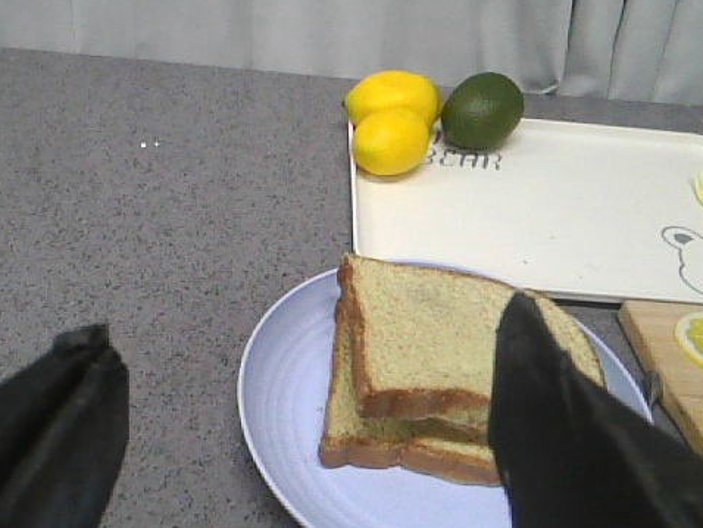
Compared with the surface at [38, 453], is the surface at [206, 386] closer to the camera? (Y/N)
N.
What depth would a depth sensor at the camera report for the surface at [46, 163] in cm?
57.5 cm, roughly.
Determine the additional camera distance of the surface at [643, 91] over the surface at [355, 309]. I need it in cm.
It's 40.7 cm farther away.
